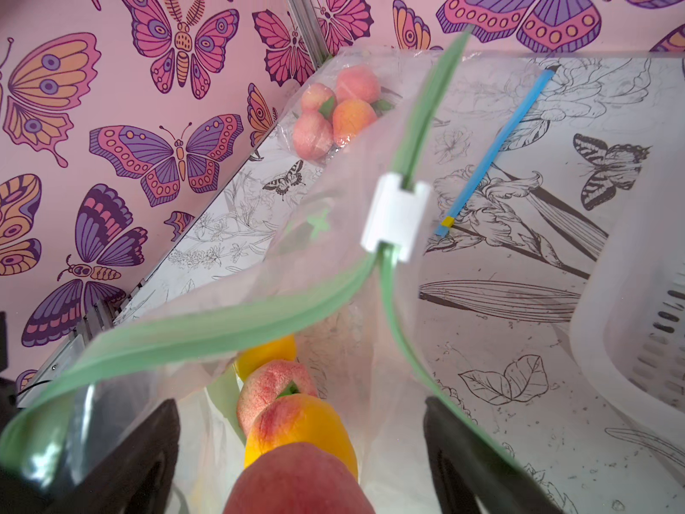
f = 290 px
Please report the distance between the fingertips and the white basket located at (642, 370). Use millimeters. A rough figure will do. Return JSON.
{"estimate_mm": 285}
